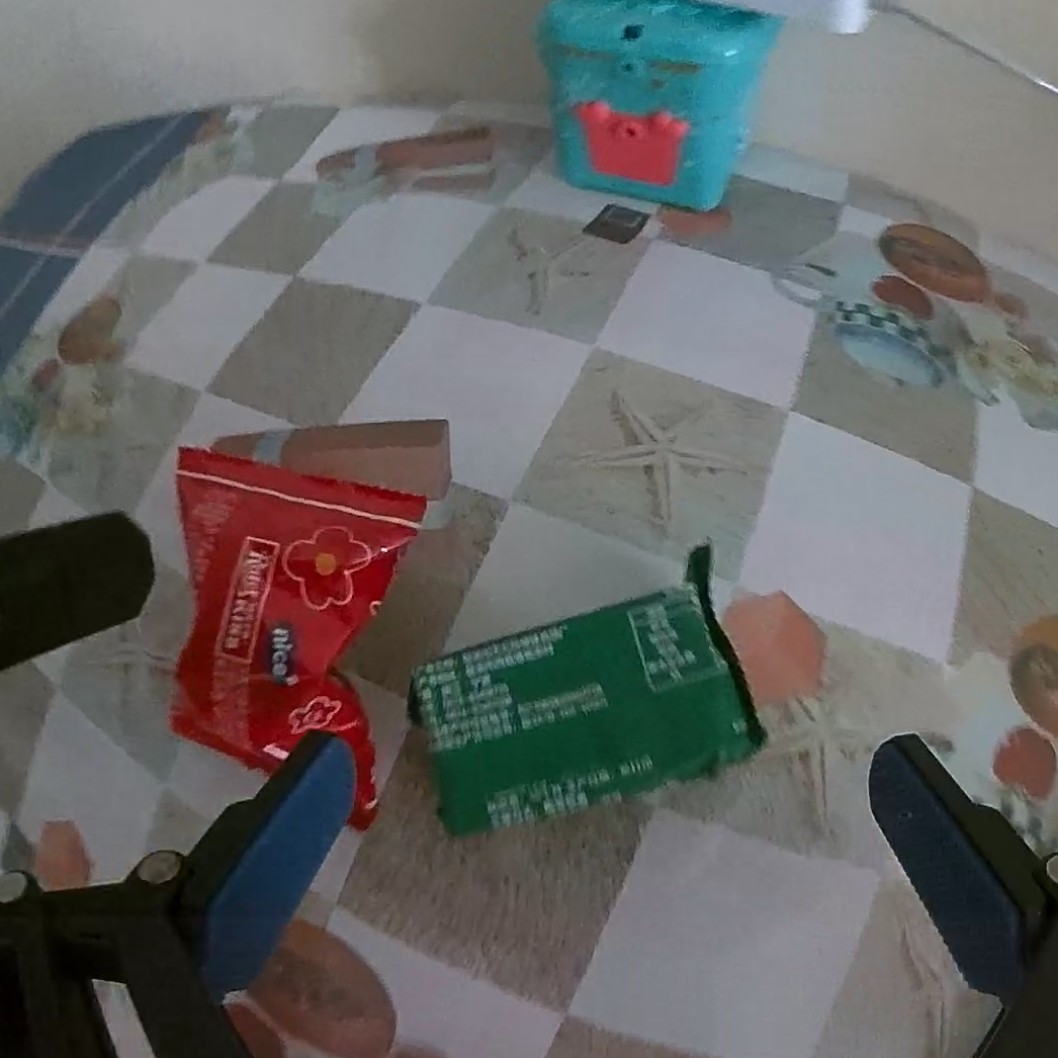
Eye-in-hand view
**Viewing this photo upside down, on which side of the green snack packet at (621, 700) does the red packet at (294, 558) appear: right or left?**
right

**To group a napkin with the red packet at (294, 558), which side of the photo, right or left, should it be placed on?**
left

